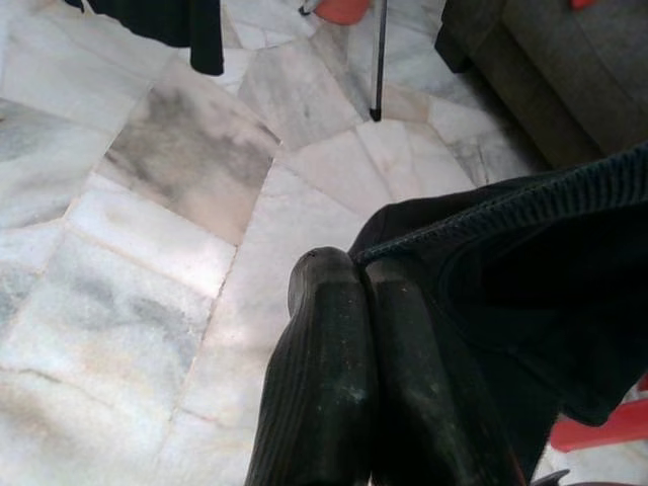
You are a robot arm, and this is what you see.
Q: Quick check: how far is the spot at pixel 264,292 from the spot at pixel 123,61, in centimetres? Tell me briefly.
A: Best guess: 63.1 cm.
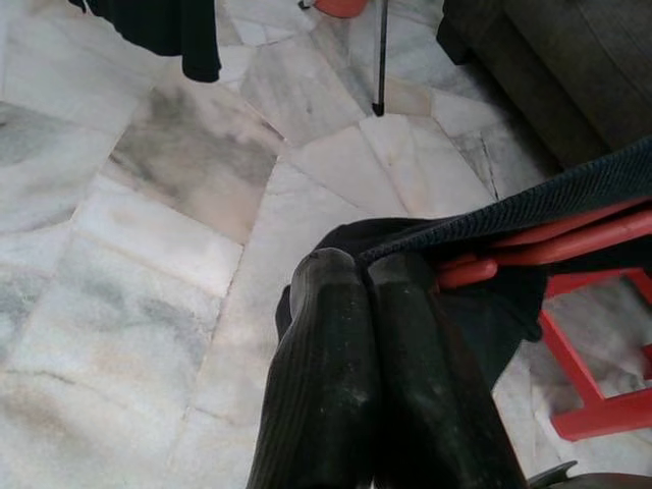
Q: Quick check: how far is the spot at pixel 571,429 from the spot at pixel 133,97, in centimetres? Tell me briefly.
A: Best guess: 112.8 cm.
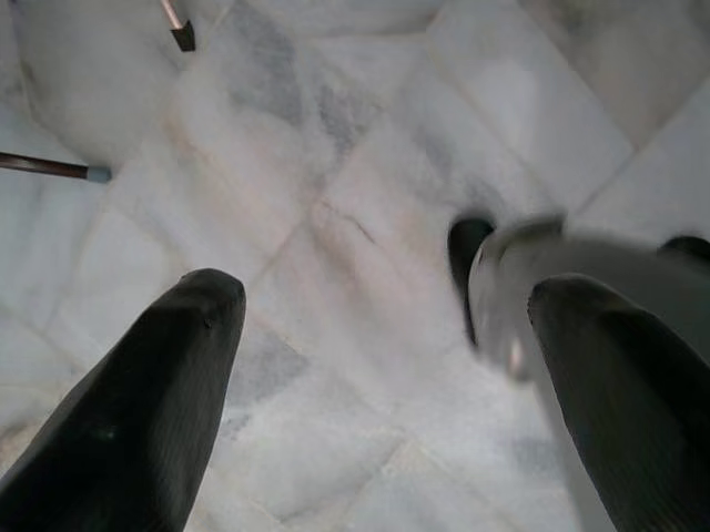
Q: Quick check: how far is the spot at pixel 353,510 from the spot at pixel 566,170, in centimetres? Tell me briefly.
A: Best guess: 57.7 cm.
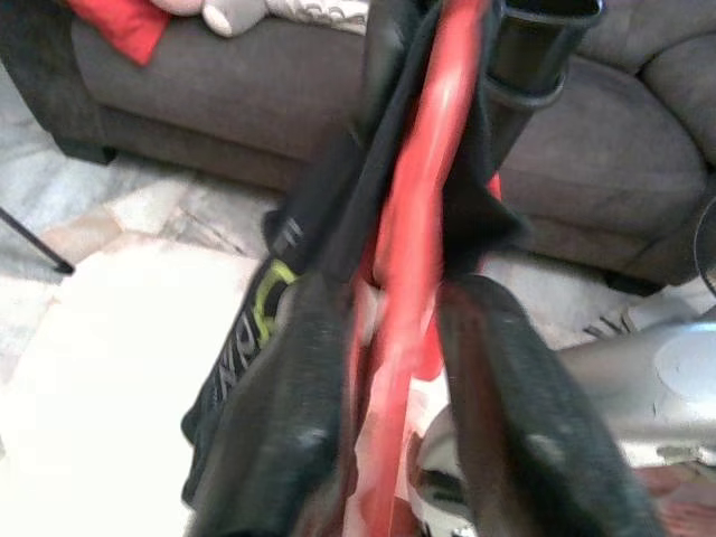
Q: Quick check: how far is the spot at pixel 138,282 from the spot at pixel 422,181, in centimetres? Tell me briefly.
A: Best guess: 105.1 cm.
